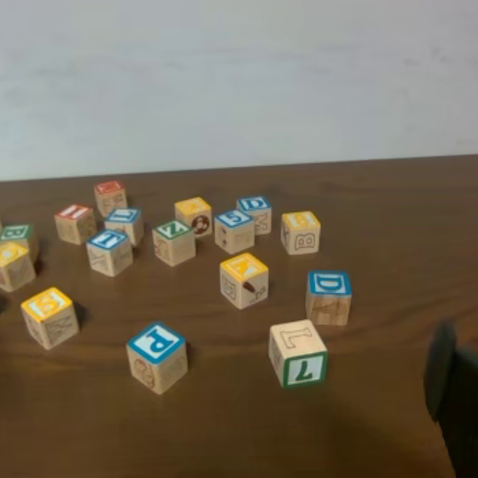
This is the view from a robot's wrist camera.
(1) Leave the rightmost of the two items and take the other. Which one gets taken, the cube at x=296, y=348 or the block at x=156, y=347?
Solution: the block
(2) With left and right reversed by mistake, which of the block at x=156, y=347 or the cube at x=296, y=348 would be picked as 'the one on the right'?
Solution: the block
